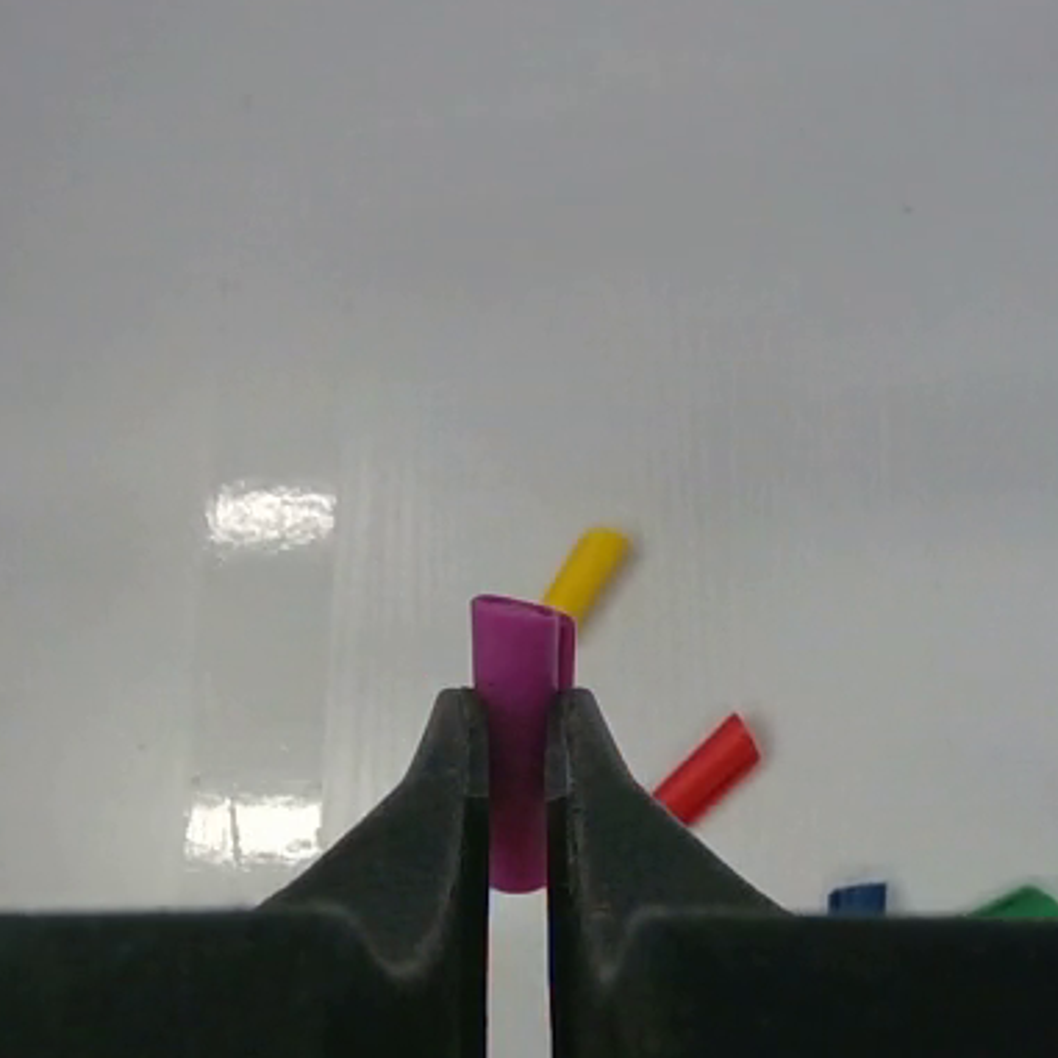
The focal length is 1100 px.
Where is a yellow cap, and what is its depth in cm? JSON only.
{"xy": [601, 553], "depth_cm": 31.9}
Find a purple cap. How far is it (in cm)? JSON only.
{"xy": [520, 640], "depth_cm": 14.0}
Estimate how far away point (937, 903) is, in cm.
28.5
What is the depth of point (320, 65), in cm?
39.3
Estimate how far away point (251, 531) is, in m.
0.361
